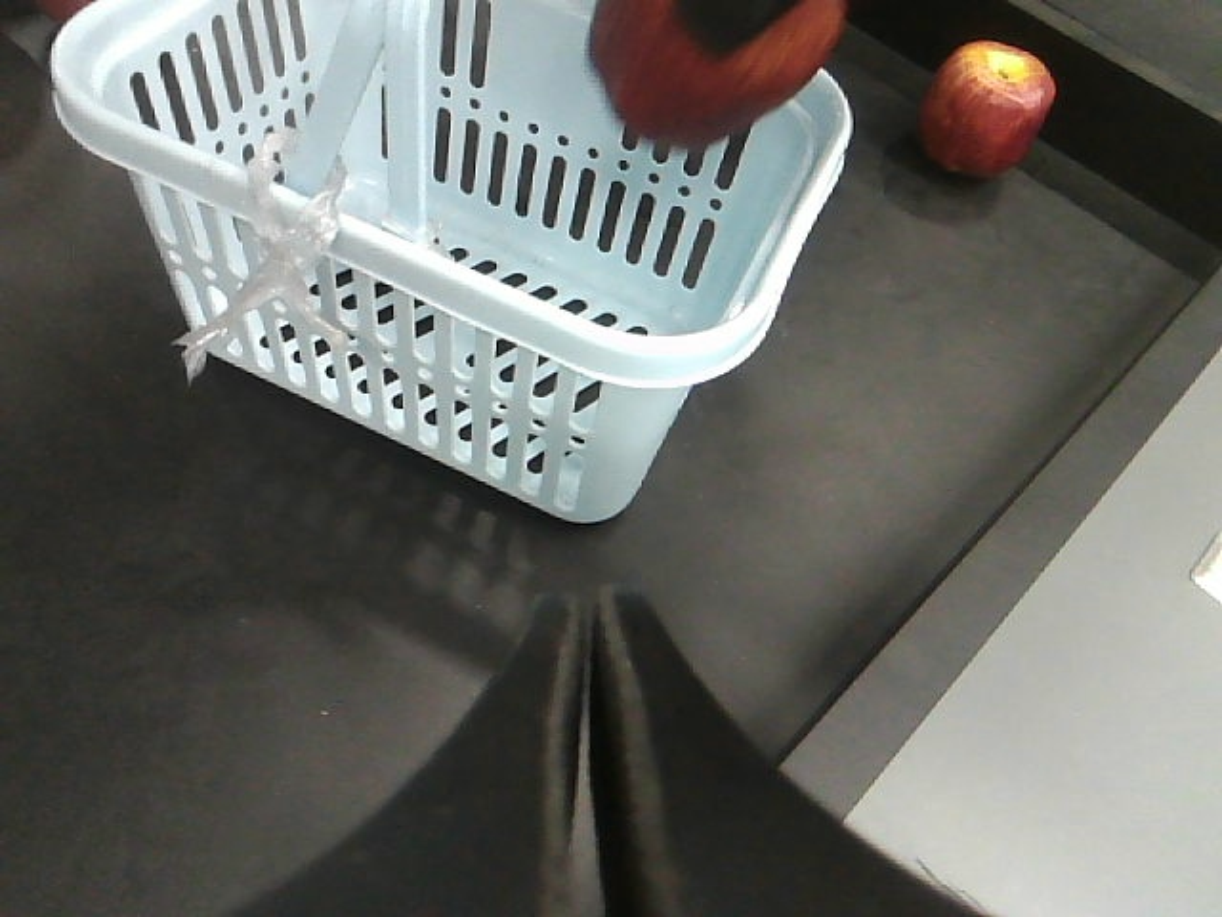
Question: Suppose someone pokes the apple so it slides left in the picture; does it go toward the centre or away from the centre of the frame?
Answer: toward the centre

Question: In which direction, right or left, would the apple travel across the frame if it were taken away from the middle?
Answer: right

